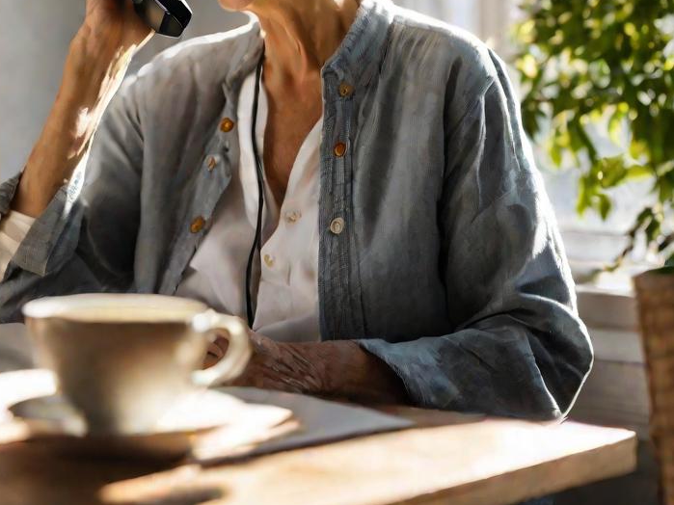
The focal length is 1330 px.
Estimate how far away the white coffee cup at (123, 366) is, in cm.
88.3
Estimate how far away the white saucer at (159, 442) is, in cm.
93.7
